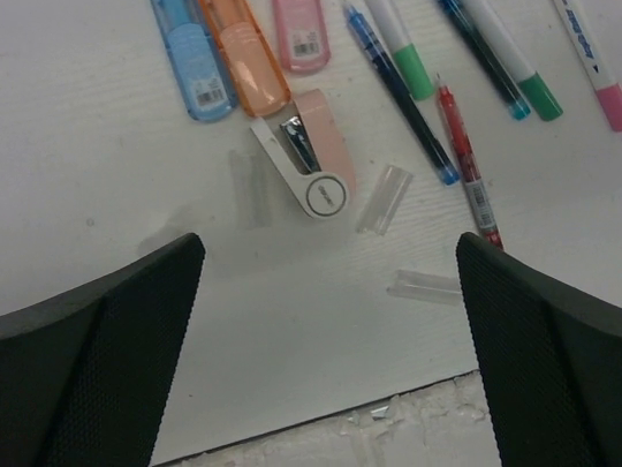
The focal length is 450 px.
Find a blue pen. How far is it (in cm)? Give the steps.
Position in the image: (362, 31)
Opposite edges: (344, 0), (454, 182)
Apparent span = √((454 - 344)² + (182 - 0)²) = 213 px
Real span ≈ 12.1 cm
Distance = focal length × real span / apparent span = 450 × 12.1 / 213 = 25.6 cm
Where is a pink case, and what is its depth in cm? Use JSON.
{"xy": [296, 0], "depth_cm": 23.6}
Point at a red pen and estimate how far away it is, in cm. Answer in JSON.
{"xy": [475, 187], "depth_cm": 26.3}
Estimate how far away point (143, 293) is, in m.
0.112
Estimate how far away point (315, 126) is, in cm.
23.2
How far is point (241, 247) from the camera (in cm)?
25.5
